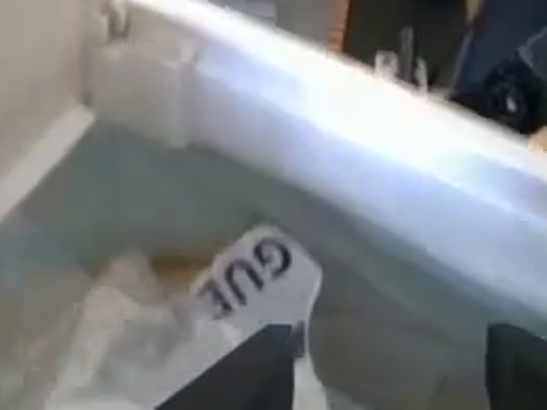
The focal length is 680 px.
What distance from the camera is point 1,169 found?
0.18m

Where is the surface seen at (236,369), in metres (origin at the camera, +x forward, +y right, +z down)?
(0.086, -0.004, 0.021)

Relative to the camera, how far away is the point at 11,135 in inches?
6.93

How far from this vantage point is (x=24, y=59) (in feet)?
0.56

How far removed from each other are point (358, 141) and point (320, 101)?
14 millimetres

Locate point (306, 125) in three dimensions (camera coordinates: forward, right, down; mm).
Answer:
(169, 8, -19)

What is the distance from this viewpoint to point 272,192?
0.18 m

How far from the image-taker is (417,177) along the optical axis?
0.517 ft

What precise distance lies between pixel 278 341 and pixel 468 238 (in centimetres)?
7.6

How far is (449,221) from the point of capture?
6.18 inches

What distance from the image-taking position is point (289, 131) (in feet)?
0.56

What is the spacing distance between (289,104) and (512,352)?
0.310 ft

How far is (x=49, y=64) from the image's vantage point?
0.18 m

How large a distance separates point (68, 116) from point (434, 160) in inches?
3.92

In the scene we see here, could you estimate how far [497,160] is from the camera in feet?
0.49

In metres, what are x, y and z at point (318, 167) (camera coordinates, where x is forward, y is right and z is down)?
(0.171, 0.012, -0.009)
